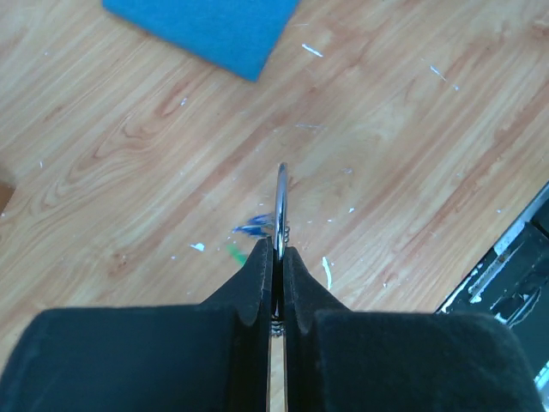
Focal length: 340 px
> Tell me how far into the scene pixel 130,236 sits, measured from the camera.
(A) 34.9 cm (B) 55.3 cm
A
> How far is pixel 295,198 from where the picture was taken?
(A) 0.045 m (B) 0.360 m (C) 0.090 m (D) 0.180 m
B
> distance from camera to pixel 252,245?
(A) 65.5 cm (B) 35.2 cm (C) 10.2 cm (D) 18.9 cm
B
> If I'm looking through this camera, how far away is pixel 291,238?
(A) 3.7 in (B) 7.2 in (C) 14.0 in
C
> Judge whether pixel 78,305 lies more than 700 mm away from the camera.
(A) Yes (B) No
B
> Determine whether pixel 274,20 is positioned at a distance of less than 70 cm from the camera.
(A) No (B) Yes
B
